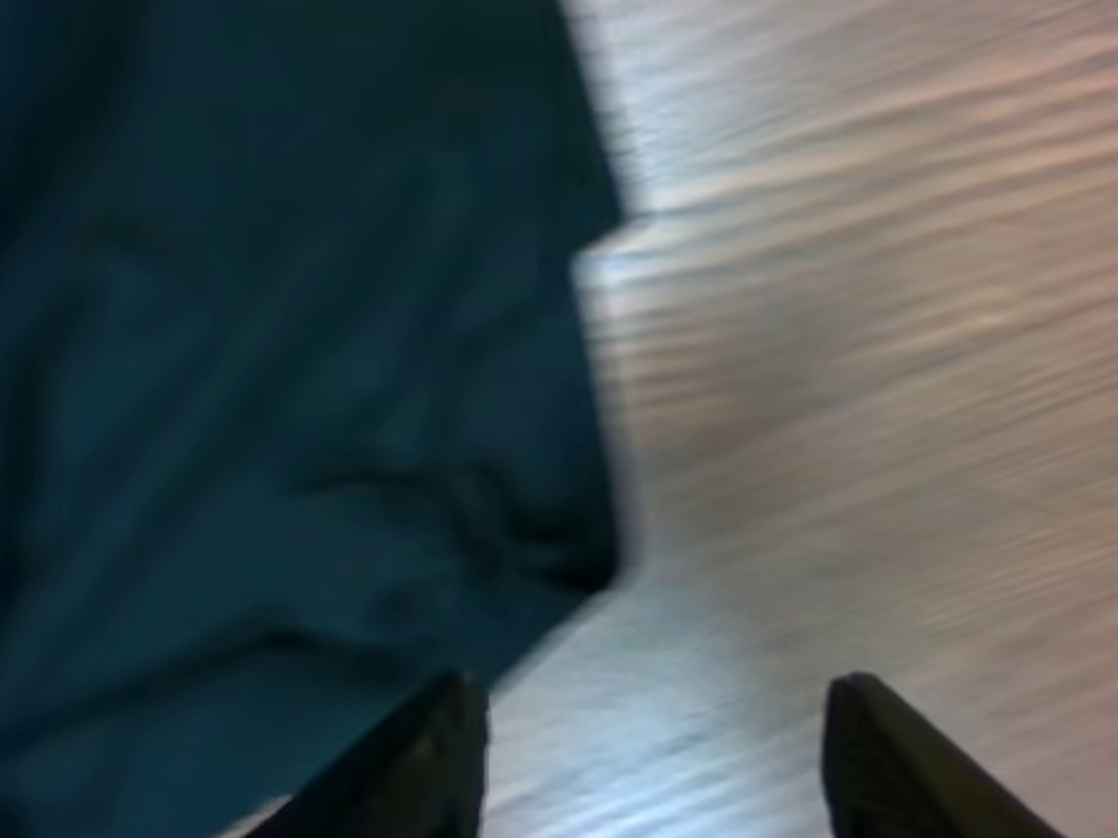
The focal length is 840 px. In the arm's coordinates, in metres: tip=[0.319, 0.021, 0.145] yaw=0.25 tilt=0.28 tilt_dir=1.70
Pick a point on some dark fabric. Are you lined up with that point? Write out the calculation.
Dark fabric: at (226, 192)
Where the gripper would land: (636, 446)
Error right in the image ≈ -0.117 m
Error up in the image ≈ 0.072 m
Image right, in the arm's axes = (cos(yaw), sin(yaw)) = (cos(0.25), sin(0.25)) = (0.969, 0.247)
Image up, in the arm's axes = (-sin(yaw), cos(yaw)) = (-0.247, 0.969)
Move = error right × image right + error up × image up = -0.117 × (0.969, 0.247) + 0.072 × (-0.247, 0.969) = (-0.131, 0.041) m
Goal = tip + move = (0.319, 0.021) + (-0.131, 0.041) = (0.188, 0.062) m
Distance to move = √((-0.131)² + 0.041²) = 0.137 m
Lined up (within 0.02 m)? 0.137 ≥ 0.02, so no
